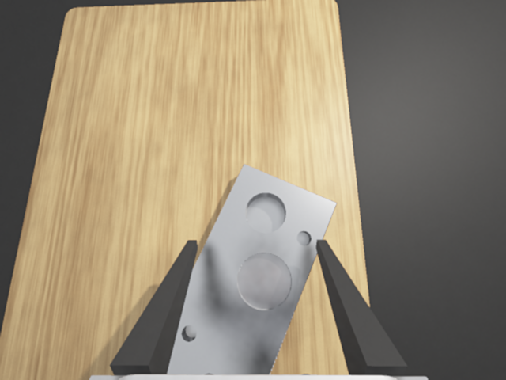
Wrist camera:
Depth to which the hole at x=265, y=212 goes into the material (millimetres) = 16
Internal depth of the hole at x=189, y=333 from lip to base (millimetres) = 10
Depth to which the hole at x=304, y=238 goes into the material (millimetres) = 10
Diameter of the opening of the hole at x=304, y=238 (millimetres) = 11
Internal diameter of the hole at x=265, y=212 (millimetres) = 32
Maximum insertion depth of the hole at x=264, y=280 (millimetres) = 6
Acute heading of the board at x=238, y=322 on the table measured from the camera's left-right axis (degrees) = 65
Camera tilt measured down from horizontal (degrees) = 76
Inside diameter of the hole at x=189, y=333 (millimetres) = 11
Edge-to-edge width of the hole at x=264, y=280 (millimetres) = 41
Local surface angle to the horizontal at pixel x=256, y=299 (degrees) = 0
